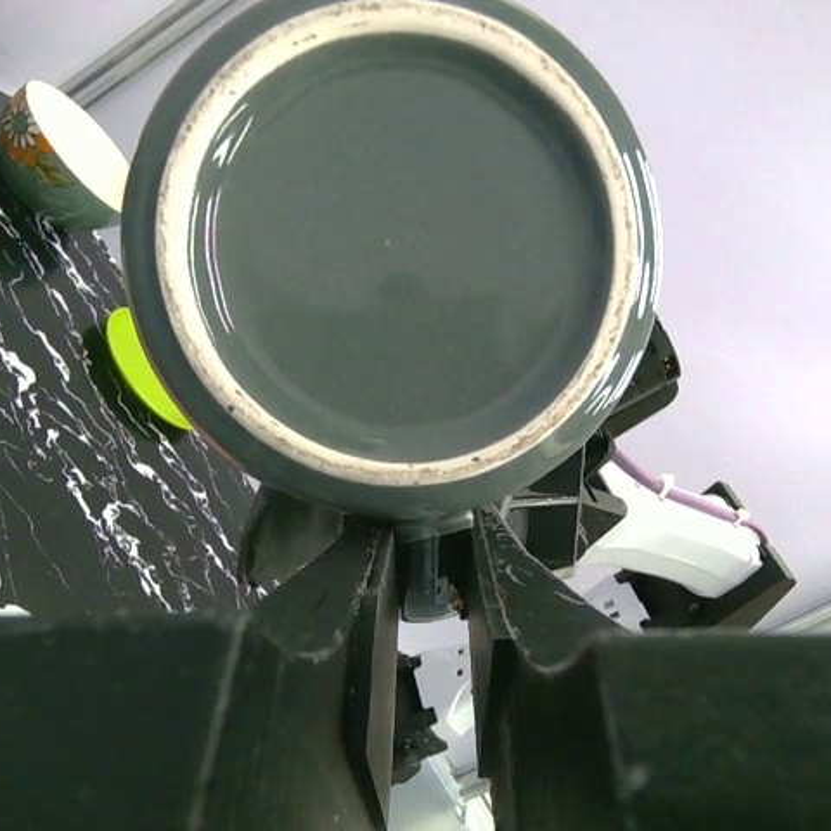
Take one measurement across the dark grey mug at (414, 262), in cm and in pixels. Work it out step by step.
Real size ≈ 8.8 cm
Opposite edges: (123, 262), (658, 262)
Apparent size = 658 − 123 = 535 px
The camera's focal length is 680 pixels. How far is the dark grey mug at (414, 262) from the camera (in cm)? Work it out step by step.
Distance from the camera = focal length × real size ÷ apparent size = 680 × 8.8 ÷ 535 = 11.2 cm
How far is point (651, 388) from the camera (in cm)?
30.9
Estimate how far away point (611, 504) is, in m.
0.375
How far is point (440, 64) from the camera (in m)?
0.109
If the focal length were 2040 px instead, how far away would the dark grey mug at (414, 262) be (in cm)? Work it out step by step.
Distance from the camera = focal length × real size ÷ apparent size = 2040 × 8.8 ÷ 535 = 33.6 cm
